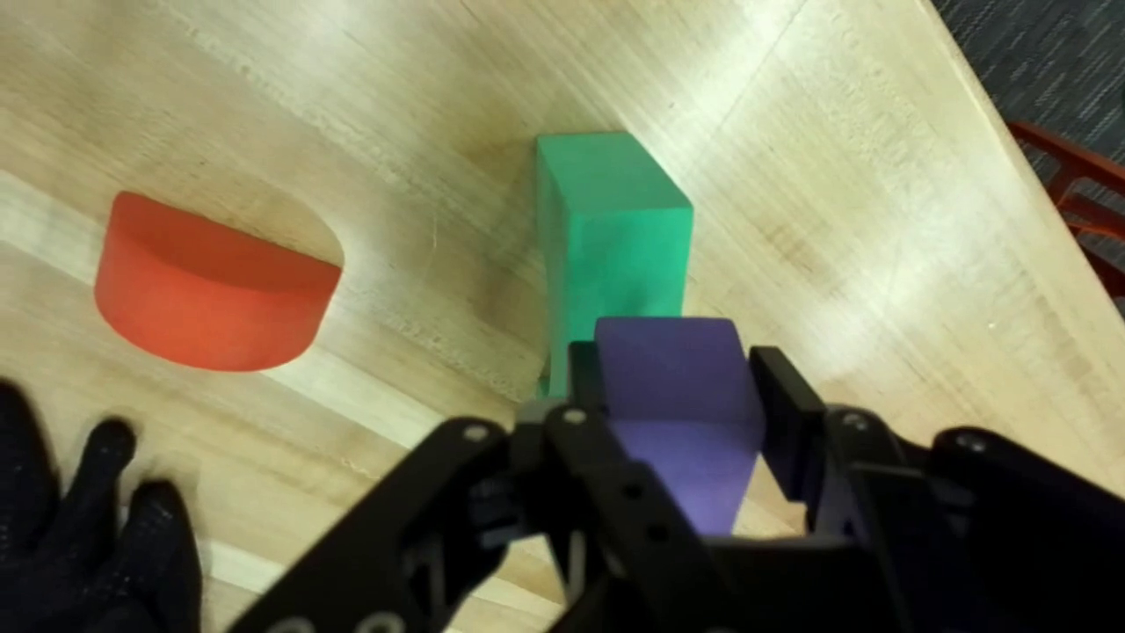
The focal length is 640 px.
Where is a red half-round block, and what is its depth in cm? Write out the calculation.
Location: (213, 297)
Endpoints: (181, 363), (230, 228)
Apparent size = sqrt((230 - 181)**2 + (363 - 228)**2) = 144 px
Physical size ~ 5.2 cm
Distance = focal length * physical size / apparent size = 640 * 5.2 / 144 = 23.1 cm
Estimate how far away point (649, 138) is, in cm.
25.1
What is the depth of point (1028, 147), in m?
1.47
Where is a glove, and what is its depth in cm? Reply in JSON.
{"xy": [91, 578], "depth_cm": 29.0}
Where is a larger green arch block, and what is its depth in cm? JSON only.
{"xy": [611, 203], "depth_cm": 18.5}
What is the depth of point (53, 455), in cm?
28.7
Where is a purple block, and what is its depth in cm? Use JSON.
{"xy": [681, 396], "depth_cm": 15.1}
